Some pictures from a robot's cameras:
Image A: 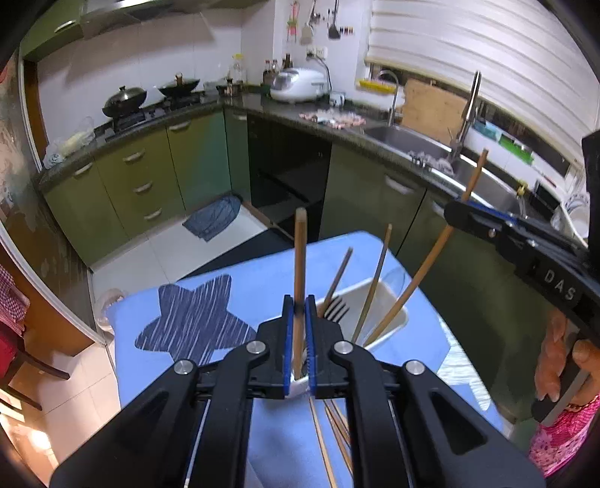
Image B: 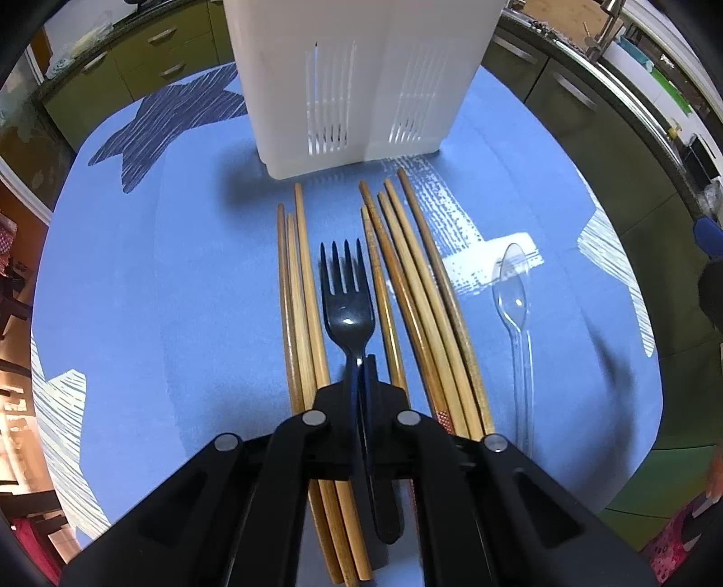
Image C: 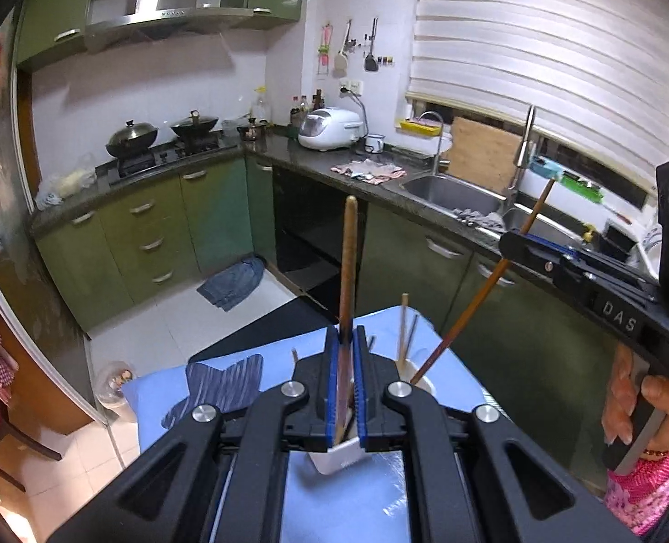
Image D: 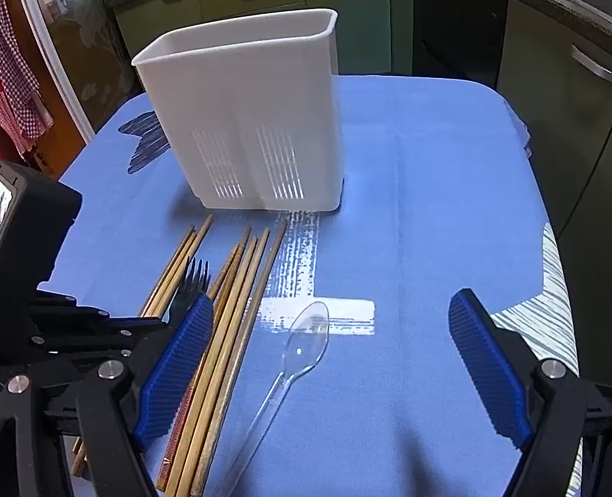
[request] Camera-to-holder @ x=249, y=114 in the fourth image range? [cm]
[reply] 23.0 centimetres.
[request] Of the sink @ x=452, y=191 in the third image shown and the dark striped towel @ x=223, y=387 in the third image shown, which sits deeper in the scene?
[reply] The sink.
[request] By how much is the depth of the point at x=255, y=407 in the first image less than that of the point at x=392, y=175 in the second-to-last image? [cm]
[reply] 78.1 centimetres.
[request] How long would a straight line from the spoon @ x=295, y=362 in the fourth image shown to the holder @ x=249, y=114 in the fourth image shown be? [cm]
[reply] 17.2 centimetres.
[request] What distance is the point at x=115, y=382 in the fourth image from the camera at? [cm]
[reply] 7.1 centimetres.
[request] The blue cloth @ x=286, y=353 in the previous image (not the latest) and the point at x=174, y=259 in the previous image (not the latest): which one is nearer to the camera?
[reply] The blue cloth @ x=286, y=353 in the previous image (not the latest).
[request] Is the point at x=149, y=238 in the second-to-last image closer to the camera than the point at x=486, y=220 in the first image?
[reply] No.
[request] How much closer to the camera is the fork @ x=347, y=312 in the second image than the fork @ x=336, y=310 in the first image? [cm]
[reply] 8.4 centimetres.
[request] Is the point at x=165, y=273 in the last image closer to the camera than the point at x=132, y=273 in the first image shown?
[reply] Yes.
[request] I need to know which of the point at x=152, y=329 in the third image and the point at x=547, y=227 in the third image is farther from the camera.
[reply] The point at x=152, y=329 in the third image.
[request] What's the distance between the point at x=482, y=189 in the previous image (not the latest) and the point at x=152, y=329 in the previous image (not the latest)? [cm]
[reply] 183.9 centimetres.
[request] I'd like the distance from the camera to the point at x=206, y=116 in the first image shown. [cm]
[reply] 120.4 centimetres.
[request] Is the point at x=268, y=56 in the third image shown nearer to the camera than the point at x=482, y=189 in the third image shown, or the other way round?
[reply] The point at x=482, y=189 in the third image shown.
